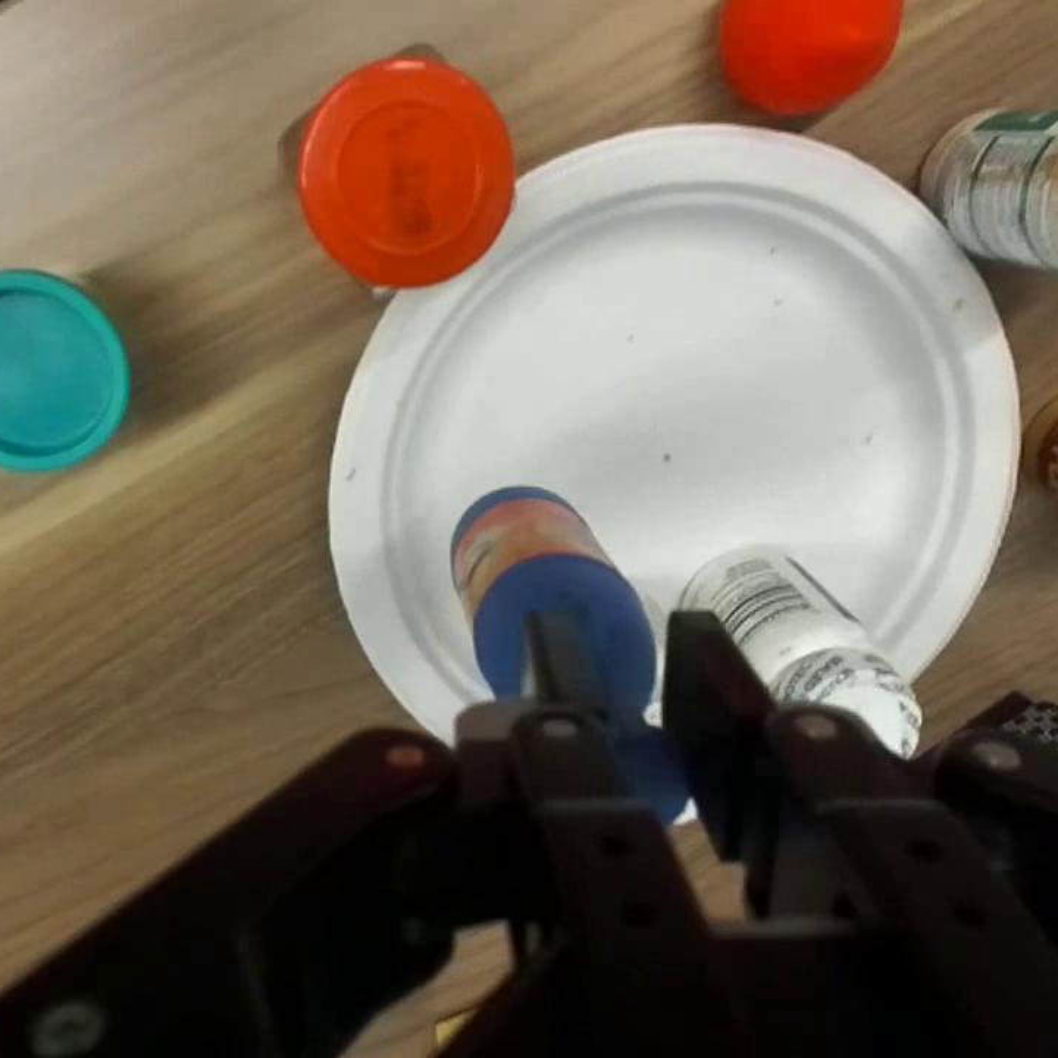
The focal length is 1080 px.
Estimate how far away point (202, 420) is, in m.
0.34
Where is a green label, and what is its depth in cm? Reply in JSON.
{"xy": [1017, 119], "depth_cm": 29.3}
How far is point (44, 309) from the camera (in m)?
0.27
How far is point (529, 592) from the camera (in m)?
0.18
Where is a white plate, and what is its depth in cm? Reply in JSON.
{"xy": [710, 357], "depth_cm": 34.1}
